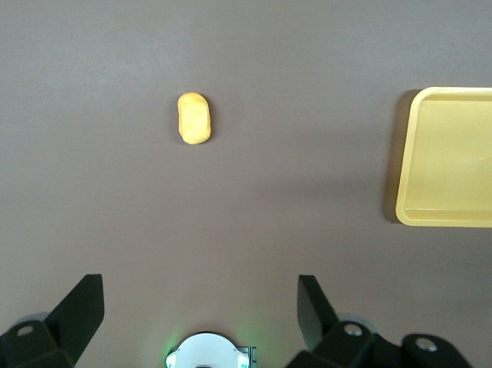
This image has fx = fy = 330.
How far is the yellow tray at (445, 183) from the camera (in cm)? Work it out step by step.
Real size ≈ 26.0 cm
Edges: (443, 88), (443, 226)
Size in pixels = 226 - 88 = 138 px
Depth = focal length · real size / size in pixels = 330 · 26.0 / 138 = 62.2 cm
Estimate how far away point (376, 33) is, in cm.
57.6
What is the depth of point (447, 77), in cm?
58.7
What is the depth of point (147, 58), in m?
0.60
